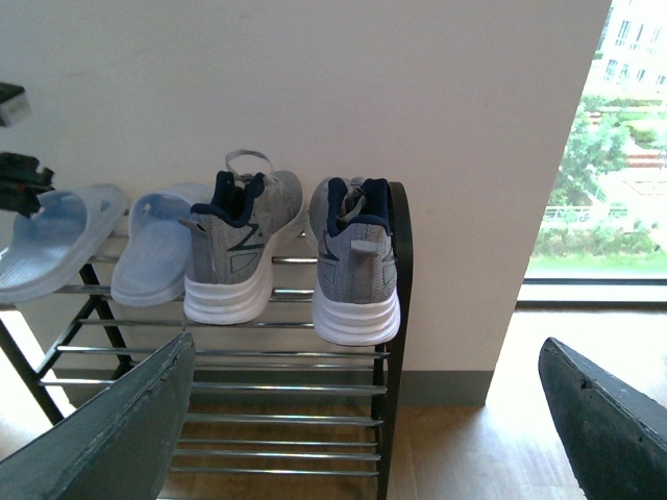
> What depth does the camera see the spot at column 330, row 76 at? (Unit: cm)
49.7 cm
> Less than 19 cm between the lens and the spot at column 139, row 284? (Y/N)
N
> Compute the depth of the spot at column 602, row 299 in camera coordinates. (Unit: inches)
45.5 in
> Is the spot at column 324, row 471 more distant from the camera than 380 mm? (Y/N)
Y
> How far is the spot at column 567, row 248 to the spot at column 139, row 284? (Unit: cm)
115.6 cm
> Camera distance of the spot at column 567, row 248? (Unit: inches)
46.7 in
